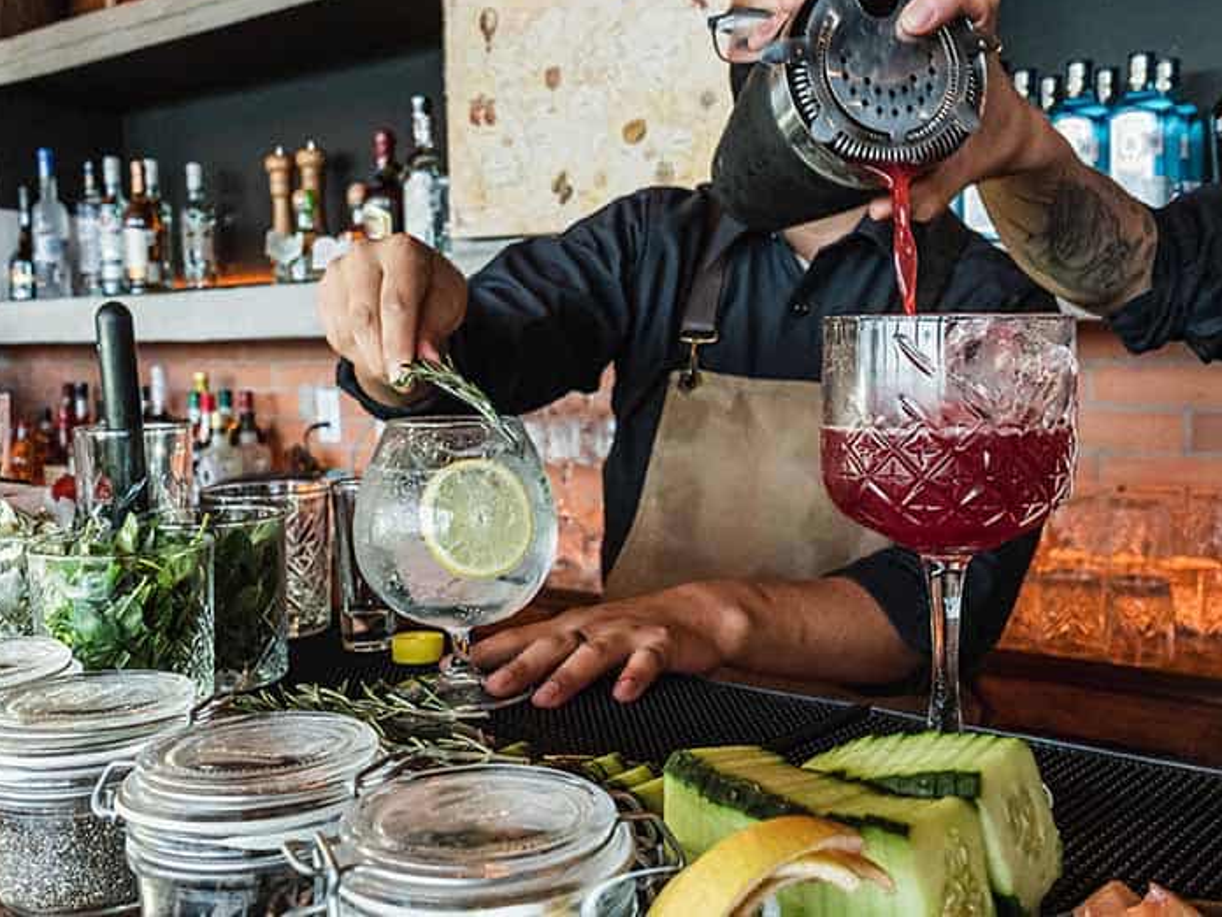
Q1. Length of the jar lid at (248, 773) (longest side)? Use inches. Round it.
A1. Somewhere around 4 inches.

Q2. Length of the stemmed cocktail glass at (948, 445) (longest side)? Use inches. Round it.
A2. Somewhere around 7 inches.

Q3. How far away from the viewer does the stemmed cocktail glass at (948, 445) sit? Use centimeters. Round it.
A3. Looks like 90 centimeters.

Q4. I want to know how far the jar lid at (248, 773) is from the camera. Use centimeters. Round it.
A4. Maybe 77 centimeters.

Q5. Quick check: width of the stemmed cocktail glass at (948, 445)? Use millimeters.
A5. Around 115 millimeters across.

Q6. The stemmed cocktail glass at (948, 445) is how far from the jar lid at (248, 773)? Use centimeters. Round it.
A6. Straight line: 34 centimeters.

